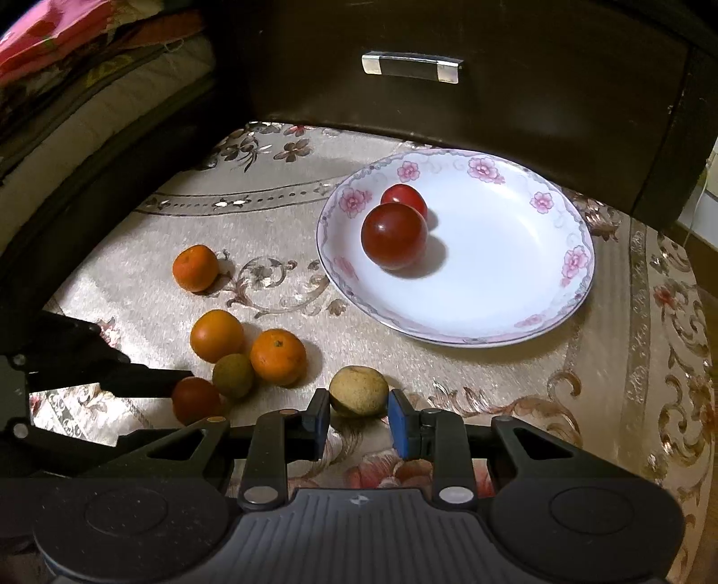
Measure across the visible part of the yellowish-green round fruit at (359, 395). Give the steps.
Actual span ~ 2.3 cm
Opposite edges: (359, 365), (359, 416)
Span in the image = 416 - 365 = 51 px
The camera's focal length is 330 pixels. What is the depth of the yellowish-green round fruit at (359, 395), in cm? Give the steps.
Distance = focal length * actual span / span in the image = 330 * 2.3 / 51 = 14.9 cm
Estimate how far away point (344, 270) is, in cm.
19.5
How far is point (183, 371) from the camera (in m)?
0.167
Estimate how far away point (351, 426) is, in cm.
16.7
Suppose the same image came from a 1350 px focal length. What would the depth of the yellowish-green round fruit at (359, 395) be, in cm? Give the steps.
Distance = focal length * actual span / span in the image = 1350 * 2.3 / 51 = 60.9 cm
